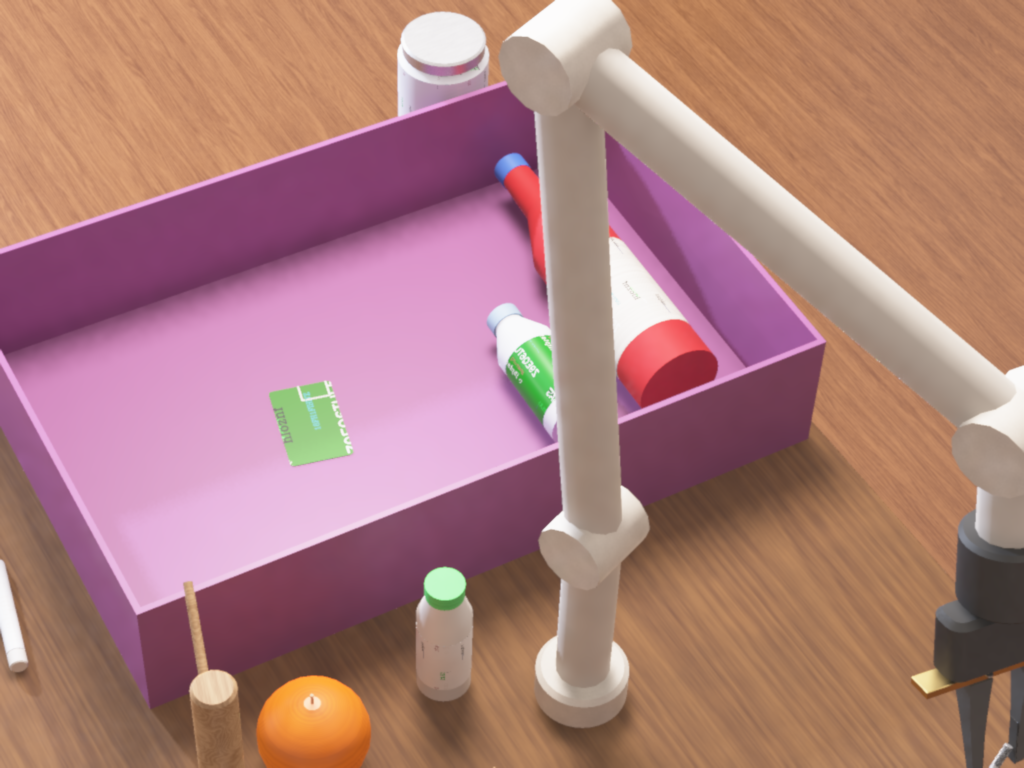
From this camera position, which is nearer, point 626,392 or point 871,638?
point 871,638

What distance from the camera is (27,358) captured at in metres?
2.062

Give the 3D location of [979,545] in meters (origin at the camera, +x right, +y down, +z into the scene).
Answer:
(0.282, 0.098, 1.447)

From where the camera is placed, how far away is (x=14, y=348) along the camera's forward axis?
2.065 metres

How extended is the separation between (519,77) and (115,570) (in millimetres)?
559

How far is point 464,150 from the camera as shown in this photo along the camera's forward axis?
2176mm

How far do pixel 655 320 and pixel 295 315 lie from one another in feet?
1.067

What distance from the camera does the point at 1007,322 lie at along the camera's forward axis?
10.504ft

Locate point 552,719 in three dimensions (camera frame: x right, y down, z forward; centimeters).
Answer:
(3.1, 25.6, 183.1)

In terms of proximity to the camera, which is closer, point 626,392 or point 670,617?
point 670,617

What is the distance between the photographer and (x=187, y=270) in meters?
2.104

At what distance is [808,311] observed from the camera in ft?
10.512

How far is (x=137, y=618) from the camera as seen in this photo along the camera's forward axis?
174.1 cm

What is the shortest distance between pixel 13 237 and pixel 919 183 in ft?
4.136

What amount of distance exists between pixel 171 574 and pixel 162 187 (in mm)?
1496

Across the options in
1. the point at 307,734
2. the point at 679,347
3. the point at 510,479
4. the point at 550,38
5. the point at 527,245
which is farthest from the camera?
the point at 527,245

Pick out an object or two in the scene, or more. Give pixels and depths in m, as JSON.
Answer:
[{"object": "card", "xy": [310, 423], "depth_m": 2.021}]

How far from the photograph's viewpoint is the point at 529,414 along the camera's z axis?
2036mm
